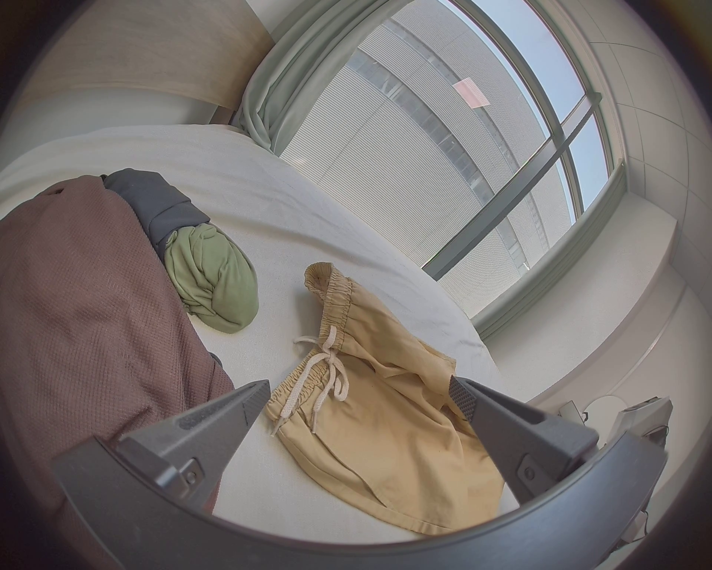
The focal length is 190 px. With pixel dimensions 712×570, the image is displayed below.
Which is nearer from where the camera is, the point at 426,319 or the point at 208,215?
the point at 208,215

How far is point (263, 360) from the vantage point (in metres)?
0.18

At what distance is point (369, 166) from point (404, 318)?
0.94 meters

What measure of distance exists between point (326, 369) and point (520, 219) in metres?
1.74

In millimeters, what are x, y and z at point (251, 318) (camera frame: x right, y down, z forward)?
(-114, 37, 195)

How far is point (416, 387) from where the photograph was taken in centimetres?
22.8

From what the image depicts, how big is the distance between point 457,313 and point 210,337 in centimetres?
124.3

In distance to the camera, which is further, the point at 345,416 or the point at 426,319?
the point at 426,319

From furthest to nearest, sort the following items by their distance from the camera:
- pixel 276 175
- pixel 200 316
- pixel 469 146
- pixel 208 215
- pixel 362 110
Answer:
pixel 469 146 → pixel 362 110 → pixel 276 175 → pixel 208 215 → pixel 200 316

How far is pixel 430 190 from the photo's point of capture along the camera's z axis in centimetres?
112.6

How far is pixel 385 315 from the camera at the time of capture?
0.22 metres

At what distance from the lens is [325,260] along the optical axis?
0.41 meters

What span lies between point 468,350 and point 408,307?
0.41 m

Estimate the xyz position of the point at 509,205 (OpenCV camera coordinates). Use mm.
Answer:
(1081, -561, 1062)

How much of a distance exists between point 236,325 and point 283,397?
88 millimetres

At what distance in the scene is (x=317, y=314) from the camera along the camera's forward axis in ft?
0.93

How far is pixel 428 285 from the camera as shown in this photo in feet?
3.44

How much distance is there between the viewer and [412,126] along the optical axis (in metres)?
0.88

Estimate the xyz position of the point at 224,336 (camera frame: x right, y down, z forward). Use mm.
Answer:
(-134, 53, 170)

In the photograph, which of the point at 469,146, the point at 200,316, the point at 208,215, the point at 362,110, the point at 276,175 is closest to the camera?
the point at 200,316

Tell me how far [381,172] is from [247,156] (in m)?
0.77

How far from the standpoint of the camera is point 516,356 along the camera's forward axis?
1436 mm

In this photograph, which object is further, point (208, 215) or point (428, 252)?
point (428, 252)
